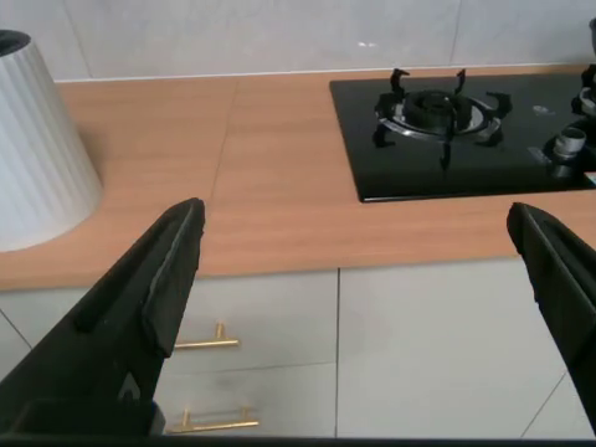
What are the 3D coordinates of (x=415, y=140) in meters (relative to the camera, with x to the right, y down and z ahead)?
(0.183, -0.128, 0.613)

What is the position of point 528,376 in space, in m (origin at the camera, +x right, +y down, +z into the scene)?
(0.420, 0.280, 0.699)

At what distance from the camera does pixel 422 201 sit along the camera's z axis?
0.498 metres

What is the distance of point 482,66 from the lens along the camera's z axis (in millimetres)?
886

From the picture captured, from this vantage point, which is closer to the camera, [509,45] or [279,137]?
[279,137]

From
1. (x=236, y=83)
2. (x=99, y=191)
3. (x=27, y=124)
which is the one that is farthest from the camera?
(x=236, y=83)

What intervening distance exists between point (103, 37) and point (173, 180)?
18.64 inches

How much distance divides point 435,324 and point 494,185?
0.687 ft

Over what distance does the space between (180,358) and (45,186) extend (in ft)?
0.915

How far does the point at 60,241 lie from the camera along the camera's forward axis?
0.479 m

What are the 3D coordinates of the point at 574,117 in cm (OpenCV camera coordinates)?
(49.1, -18.9, 67.4)

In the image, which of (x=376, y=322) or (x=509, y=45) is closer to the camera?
(x=376, y=322)

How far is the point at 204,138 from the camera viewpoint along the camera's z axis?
2.155 feet

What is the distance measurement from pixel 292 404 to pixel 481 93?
67.0 centimetres

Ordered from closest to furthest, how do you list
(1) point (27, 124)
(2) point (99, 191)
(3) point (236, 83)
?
1. (1) point (27, 124)
2. (2) point (99, 191)
3. (3) point (236, 83)

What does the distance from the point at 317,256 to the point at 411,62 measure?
2.094 ft

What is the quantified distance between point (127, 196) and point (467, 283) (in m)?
0.451

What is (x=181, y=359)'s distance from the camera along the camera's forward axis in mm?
575

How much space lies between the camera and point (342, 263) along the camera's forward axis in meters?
0.439

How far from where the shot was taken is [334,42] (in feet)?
2.786

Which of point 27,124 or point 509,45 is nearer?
point 27,124

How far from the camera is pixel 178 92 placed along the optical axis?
32.12 inches

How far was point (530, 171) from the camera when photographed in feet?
1.805
